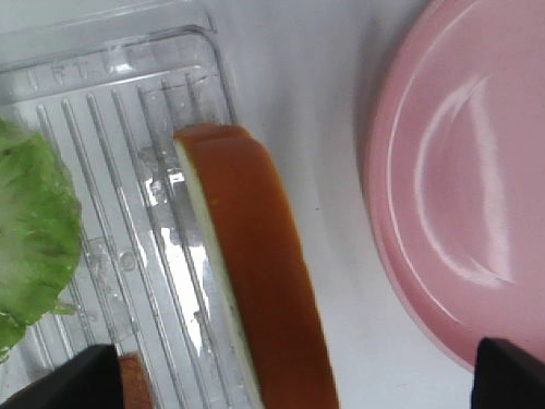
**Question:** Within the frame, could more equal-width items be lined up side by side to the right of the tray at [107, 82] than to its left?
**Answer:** Yes

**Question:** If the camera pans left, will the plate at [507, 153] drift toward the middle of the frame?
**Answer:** No

